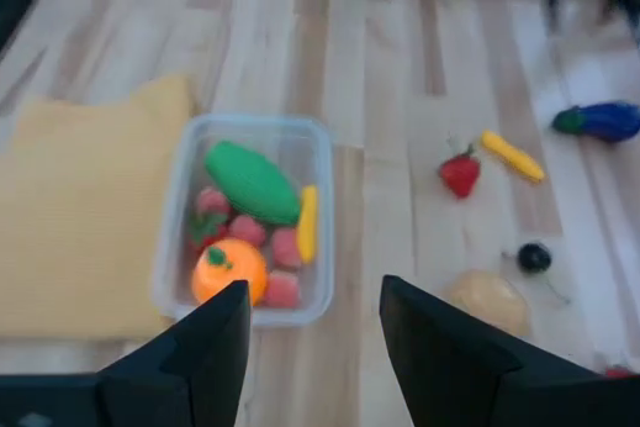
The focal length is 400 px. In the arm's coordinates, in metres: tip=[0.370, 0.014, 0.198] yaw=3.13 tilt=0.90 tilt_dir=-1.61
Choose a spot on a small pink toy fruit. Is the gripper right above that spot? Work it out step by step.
Small pink toy fruit: pixel (246, 228)
Spot straight below the gripper: (281, 403)
Error right in the picture ≈ -0.028 m
Error up in the picture ≈ 0.124 m
Picture right, in the arm's axes = (cos(yaw), sin(yaw)) = (cos(3.13), sin(3.13)) = (-1.000, 0.012)
Picture up, in the arm's axes = (-sin(yaw), cos(yaw)) = (-0.012, -1.000)
Move = error right × picture right + error up × picture up = -0.028 × (-1.000, 0.012) + 0.124 × (-0.012, -1.000) = (0.027, -0.124) m
Goal = tip + move = (0.370, 0.014) + (0.027, -0.124) = (0.397, -0.110) m
Length of the move = √(0.027² + (-0.124)²) = 0.127 m
Lined up (within 0.02 m)? 0.127 ≥ 0.02, so no
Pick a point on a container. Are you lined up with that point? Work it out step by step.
Container: pixel (290, 140)
Spot straight below the gripper: (281, 403)
Error right in the picture ≈ 0.007 m
Error up in the picture ≈ 0.202 m
Picture right, in the arm's axes = (cos(yaw), sin(yaw)) = (cos(3.13), sin(3.13)) = (-1.000, 0.012)
Picture up, in the arm's axes = (-sin(yaw), cos(yaw)) = (-0.012, -1.000)
Move = error right × picture right + error up × picture up = 0.007 × (-1.000, 0.012) + 0.202 × (-0.012, -1.000) = (-0.009, -0.202) m
Goal = tip + move = (0.370, 0.014) + (-0.009, -0.202) = (0.361, -0.188) m
Length of the move = √((-0.009)² + (-0.202)²) = 0.202 m
Lined up (within 0.02 m)? 0.202 ≥ 0.02, so no
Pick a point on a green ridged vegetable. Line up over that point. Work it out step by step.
Green ridged vegetable: pixel (252, 180)
Spot straight below the gripper: (281, 403)
Error right in the picture ≈ -0.025 m
Error up in the picture ≈ 0.156 m
Picture right, in the arm's axes = (cos(yaw), sin(yaw)) = (cos(3.13), sin(3.13)) = (-1.000, 0.012)
Picture up, in the arm's axes = (-sin(yaw), cos(yaw)) = (-0.012, -1.000)
Move = error right × picture right + error up × picture up = -0.025 × (-1.000, 0.012) + 0.156 × (-0.012, -1.000) = (0.023, -0.156) m
Goal = tip + move = (0.370, 0.014) + (0.023, -0.156) = (0.393, -0.142) m
Length of the move = √(0.023² + (-0.156)²) = 0.158 m
Already lined up (within 0.02 m)? 0.158 ≥ 0.02, so no
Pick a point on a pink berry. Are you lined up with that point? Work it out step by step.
Pink berry: pixel (287, 258)
Spot straight below the gripper: (281, 403)
Error right in the picture ≈ 0.005 m
Error up in the picture ≈ 0.101 m
Picture right, in the arm's axes = (cos(yaw), sin(yaw)) = (cos(3.13), sin(3.13)) = (-1.000, 0.012)
Picture up, in the arm's axes = (-sin(yaw), cos(yaw)) = (-0.012, -1.000)
Move = error right × picture right + error up × picture up = 0.005 × (-1.000, 0.012) + 0.101 × (-0.012, -1.000) = (-0.006, -0.101) m
Goal = tip + move = (0.370, 0.014) + (-0.006, -0.101) = (0.364, -0.087) m
Length of the move = √((-0.006)² + (-0.101)²) = 0.101 m
Lined up (within 0.02 m)? 0.101 ≥ 0.02, so no
